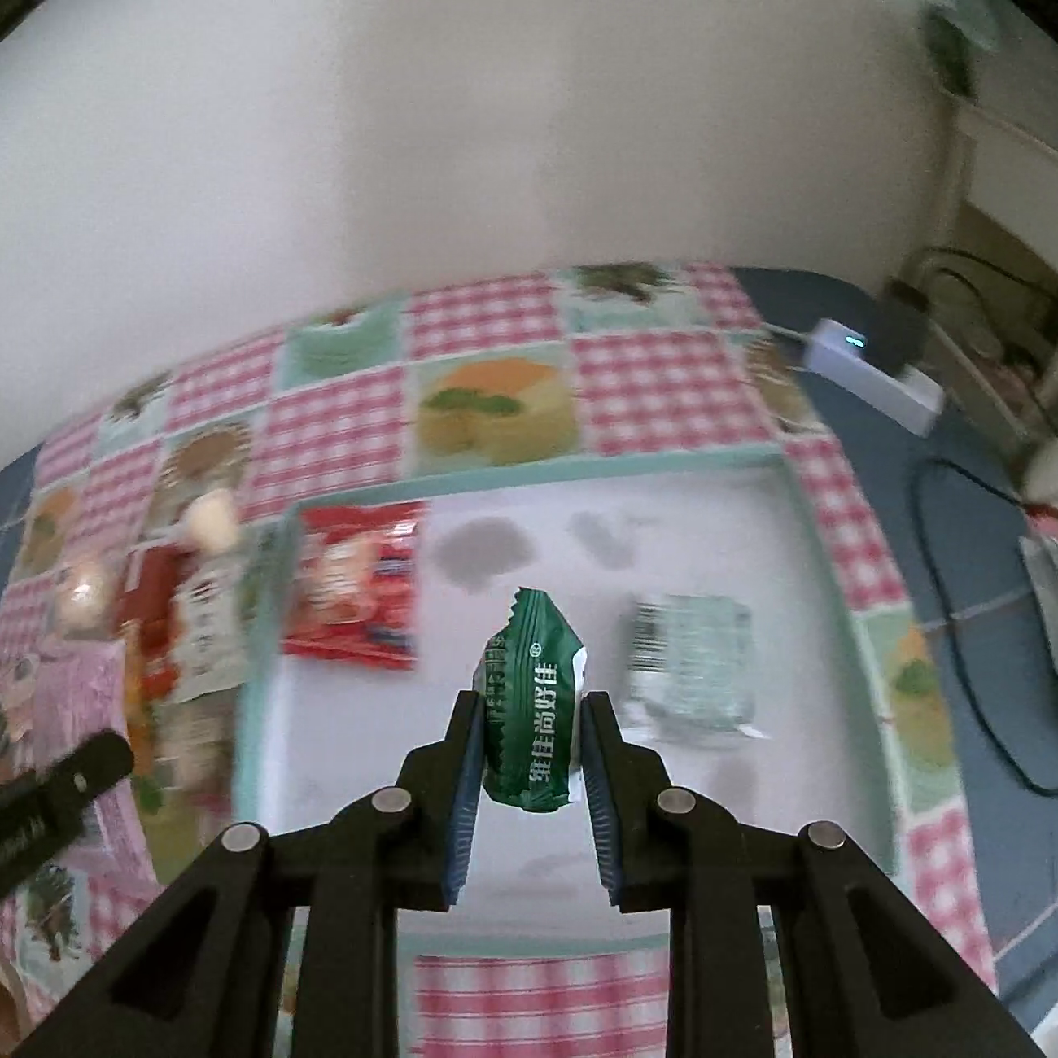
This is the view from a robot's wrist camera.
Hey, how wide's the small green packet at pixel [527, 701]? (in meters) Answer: 0.021
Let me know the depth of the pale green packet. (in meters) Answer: 0.202
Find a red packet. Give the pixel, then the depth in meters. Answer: [355, 593], 0.234 m
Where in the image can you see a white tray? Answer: [542, 482]
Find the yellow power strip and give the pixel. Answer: Yellow power strip not found
